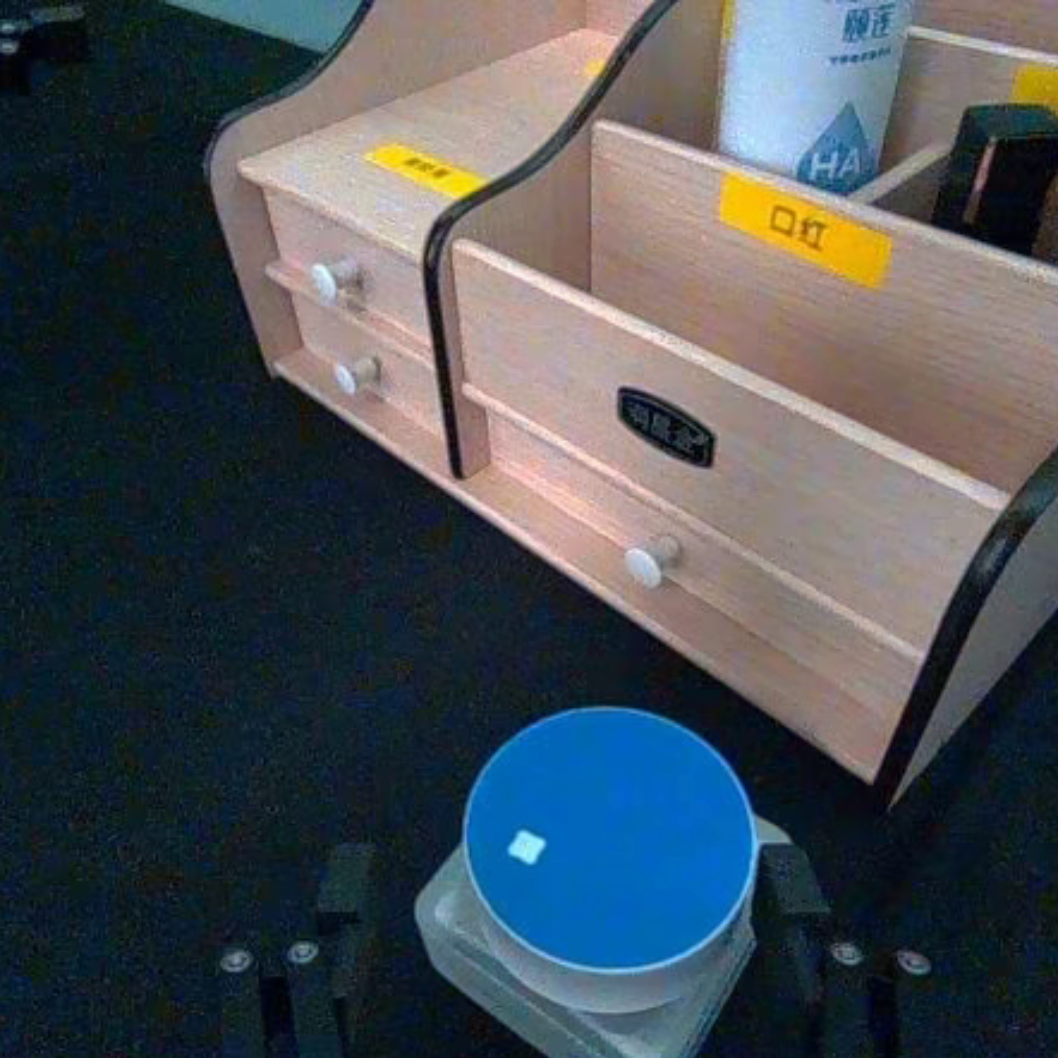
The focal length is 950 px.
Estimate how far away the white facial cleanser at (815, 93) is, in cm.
24.3
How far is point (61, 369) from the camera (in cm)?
39.0
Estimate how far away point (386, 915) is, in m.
0.225
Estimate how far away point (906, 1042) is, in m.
0.120
